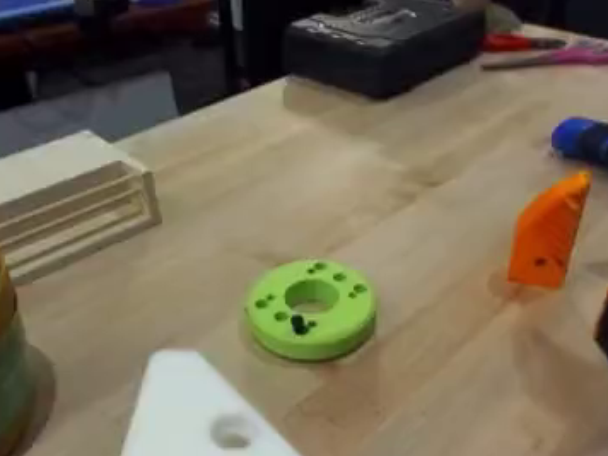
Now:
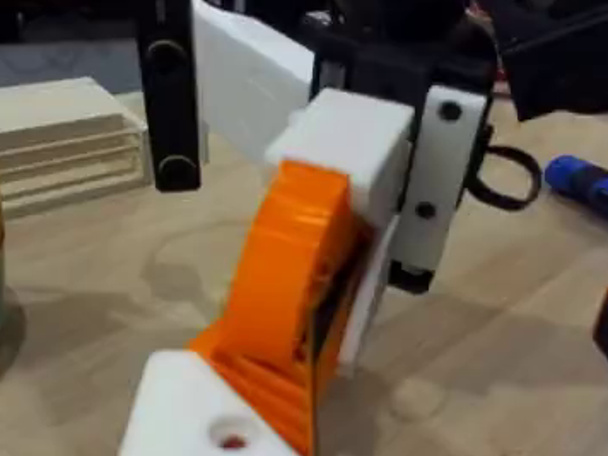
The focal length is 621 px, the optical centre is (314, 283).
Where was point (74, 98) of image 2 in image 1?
[73, 154]
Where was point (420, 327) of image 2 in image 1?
[440, 320]
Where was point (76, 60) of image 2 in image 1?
[88, 108]
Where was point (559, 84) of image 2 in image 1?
moved
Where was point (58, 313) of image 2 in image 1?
[85, 365]
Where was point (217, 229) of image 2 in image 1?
[228, 256]
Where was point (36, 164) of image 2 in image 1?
[48, 224]
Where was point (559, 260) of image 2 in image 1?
hidden
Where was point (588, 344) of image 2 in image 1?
out of view
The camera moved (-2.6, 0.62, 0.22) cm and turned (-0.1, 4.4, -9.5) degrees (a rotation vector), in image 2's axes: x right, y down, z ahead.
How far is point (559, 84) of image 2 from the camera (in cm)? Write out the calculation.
Same point in image 1: it moved, so can't triangulate
Estimated depth ≈ 26.9 cm
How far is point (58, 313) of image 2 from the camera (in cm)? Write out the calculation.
Same point in image 1: (85, 365)
Lens distortion: small
With the camera's turn undone = (85, 365) rotated by (0.1, -4.4, 9.5) degrees = (19, 322)
Shift in x = 19 - 58 = -39 px
Pixels from centre = 19 - 314 = -295 px
Depth = (focal length · move right - pixels from centre · move ahead) / shift = (621 · (-2.6) - (-295) · 0.22) / (-39) = (-1614.6 - (-64.9)) / (-39) = -1549.7 / (-39) = 39.7 cm
